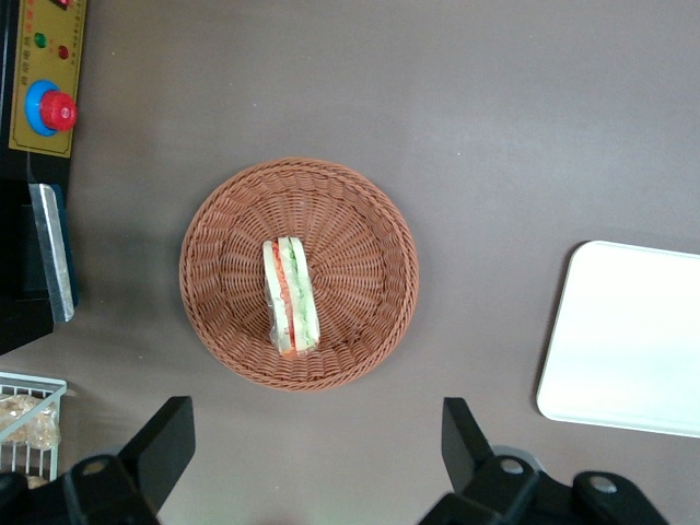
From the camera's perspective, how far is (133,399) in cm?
60.1

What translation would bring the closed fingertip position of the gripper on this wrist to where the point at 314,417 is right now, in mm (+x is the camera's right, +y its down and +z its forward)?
(-43, 163, 448)

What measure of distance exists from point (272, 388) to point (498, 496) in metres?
0.544

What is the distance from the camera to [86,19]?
509 mm

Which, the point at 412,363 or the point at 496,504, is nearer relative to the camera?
the point at 496,504

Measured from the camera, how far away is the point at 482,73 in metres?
0.531

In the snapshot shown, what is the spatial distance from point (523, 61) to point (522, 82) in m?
0.025

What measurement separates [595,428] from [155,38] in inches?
31.50

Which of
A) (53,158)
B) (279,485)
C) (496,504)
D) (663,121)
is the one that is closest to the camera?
(496,504)

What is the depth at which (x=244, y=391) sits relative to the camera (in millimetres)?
602

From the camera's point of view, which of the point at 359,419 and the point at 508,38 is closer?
the point at 508,38

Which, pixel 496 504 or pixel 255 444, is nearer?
pixel 496 504

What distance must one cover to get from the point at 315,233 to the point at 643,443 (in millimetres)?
578

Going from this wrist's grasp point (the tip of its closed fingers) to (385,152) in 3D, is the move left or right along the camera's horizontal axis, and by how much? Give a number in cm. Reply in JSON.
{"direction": "right", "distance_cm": 5.4}

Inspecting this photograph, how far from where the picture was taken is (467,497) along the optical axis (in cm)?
9.1

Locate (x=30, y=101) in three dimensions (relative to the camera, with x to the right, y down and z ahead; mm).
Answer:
(-335, -174, 439)

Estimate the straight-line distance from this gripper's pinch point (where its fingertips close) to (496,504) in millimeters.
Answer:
85

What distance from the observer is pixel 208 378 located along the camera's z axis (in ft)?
1.961

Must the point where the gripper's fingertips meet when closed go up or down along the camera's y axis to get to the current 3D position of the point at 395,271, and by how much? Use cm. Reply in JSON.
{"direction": "up", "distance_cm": 4.8}

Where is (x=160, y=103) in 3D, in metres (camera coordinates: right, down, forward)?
(-0.241, -0.207, 0.528)

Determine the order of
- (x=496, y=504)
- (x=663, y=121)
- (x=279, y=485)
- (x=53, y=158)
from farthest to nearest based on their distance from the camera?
(x=279, y=485) → (x=663, y=121) → (x=53, y=158) → (x=496, y=504)

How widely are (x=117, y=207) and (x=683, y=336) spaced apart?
2.618 ft

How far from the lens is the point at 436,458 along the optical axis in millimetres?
628

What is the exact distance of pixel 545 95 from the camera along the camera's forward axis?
1.762 ft

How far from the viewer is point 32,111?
1.456ft

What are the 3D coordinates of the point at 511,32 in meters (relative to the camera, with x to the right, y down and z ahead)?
(0.197, -0.293, 0.523)

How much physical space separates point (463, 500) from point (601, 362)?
0.618 metres
